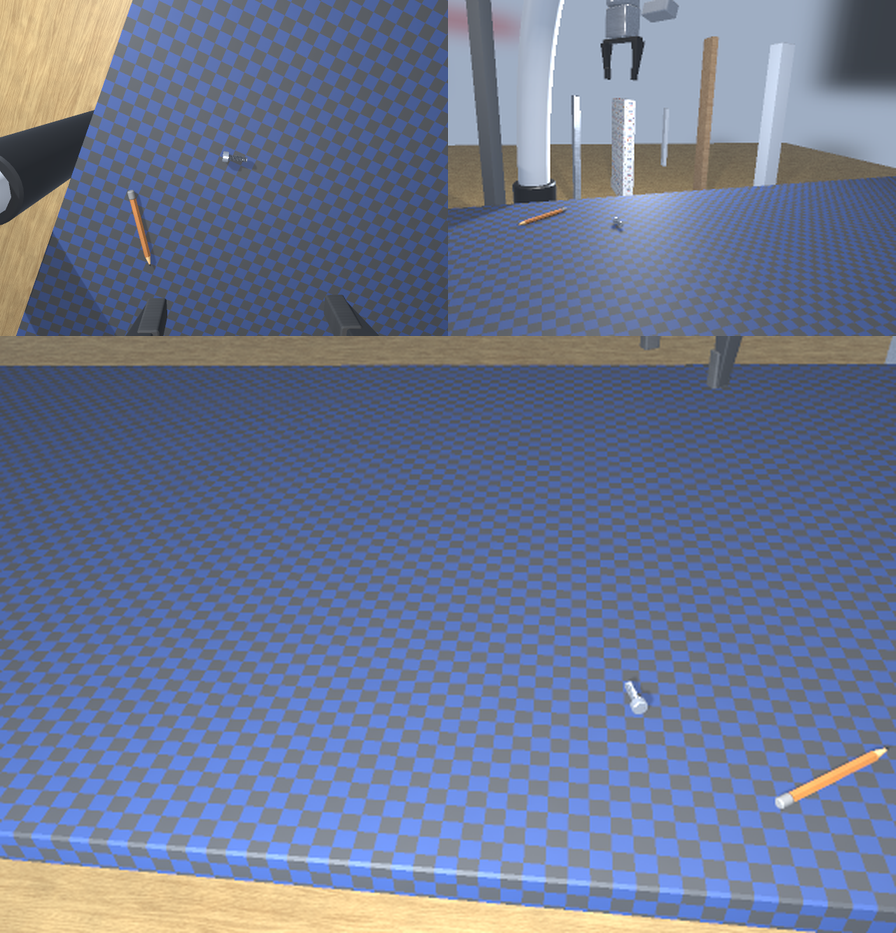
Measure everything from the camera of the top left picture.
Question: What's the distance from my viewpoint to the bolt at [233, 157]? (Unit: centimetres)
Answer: 35.7

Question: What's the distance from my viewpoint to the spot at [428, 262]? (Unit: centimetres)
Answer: 40.4

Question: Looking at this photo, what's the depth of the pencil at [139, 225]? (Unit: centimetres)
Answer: 37.9

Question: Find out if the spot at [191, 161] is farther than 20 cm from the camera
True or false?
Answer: true

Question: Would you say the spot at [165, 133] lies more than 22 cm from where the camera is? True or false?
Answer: true

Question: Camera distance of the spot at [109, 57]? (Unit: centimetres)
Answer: 91.7

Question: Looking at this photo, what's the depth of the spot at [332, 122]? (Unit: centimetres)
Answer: 35.6

